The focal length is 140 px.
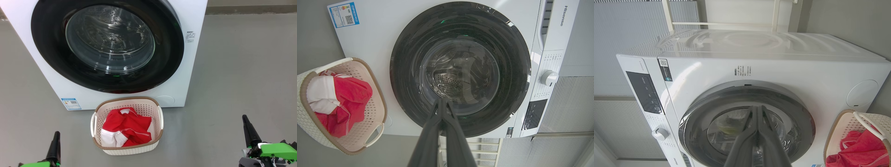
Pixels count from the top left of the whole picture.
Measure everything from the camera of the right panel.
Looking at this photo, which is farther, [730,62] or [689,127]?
[689,127]

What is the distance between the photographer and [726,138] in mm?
546

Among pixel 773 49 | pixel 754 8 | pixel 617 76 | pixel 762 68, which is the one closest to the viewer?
pixel 762 68

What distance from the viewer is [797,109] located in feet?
1.267

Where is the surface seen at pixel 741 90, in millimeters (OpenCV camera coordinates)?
(-2, 18, 366)

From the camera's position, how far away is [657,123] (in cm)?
51.7

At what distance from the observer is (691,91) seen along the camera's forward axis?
16.70 inches

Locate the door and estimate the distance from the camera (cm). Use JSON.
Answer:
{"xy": [730, 125], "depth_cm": 50.5}

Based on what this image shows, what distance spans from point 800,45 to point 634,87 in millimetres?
555

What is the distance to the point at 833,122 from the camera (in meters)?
0.461

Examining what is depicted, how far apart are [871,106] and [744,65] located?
448mm

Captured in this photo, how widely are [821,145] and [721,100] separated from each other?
45.1 centimetres

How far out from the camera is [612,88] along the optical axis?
4.224 ft

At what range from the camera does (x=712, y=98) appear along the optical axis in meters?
0.377

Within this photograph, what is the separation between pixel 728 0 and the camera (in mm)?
962

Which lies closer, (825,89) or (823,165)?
(825,89)

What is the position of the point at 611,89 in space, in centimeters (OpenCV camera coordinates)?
(-117.4, 5.1, 129.4)

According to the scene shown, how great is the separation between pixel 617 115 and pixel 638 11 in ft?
3.464
